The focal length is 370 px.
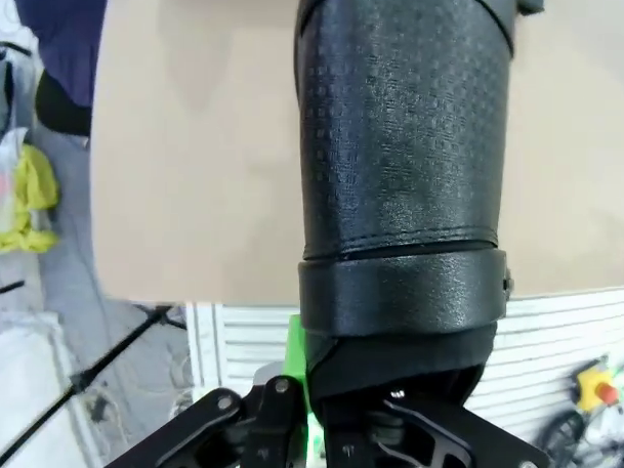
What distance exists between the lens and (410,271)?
0.305ft

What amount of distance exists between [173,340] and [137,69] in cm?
120.7

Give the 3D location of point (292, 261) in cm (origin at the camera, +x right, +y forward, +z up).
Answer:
(-2.1, 40.6, -3.0)

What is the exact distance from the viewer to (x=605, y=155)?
39.9 cm

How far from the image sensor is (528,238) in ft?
1.349

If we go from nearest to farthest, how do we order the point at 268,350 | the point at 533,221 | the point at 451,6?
1. the point at 451,6
2. the point at 533,221
3. the point at 268,350

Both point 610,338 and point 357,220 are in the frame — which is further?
point 610,338

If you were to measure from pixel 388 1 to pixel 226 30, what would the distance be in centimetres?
35.1

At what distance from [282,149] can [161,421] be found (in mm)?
1499

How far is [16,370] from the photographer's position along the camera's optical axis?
42.93 inches

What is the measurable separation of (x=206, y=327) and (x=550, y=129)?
570mm

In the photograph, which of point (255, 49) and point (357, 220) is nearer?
point (357, 220)

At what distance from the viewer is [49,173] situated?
1.197 metres

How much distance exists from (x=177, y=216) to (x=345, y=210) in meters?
0.338

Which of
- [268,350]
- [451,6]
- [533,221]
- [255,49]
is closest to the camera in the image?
[451,6]

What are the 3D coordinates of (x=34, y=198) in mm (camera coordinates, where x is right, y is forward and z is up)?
(-1041, 1122, 136)

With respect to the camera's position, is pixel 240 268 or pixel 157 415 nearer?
pixel 240 268

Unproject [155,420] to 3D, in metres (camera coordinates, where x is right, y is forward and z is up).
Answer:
(-0.690, 1.398, -0.819)

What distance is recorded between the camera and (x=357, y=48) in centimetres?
9.1

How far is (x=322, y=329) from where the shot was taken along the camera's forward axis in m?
0.104

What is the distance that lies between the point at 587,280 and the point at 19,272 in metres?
1.929

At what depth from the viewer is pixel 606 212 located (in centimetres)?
41.0

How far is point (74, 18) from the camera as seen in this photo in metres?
0.736
